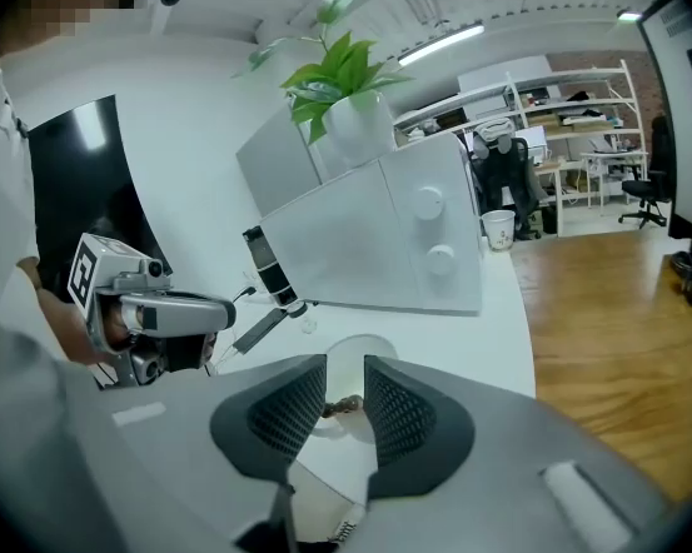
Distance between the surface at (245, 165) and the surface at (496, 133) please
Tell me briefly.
Around 171.7 cm.
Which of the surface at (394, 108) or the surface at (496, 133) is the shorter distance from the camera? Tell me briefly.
The surface at (496, 133) is closer.
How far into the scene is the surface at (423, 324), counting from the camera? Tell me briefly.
It's about 29.3 cm away.
